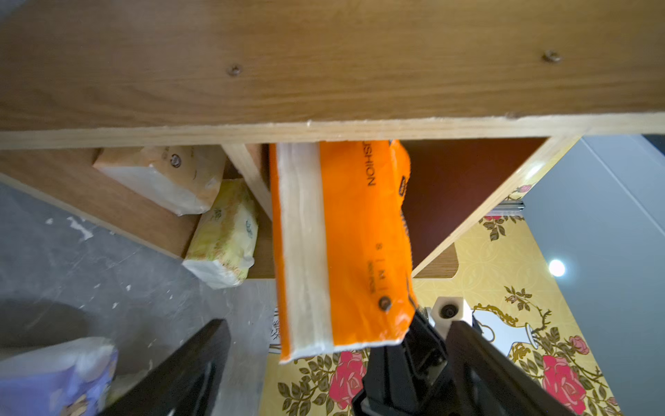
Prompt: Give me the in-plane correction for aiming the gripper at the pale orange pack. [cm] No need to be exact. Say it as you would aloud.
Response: Right: zero centimetres and up: two centimetres.

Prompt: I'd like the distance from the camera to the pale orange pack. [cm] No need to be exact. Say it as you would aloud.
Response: Eleven centimetres.

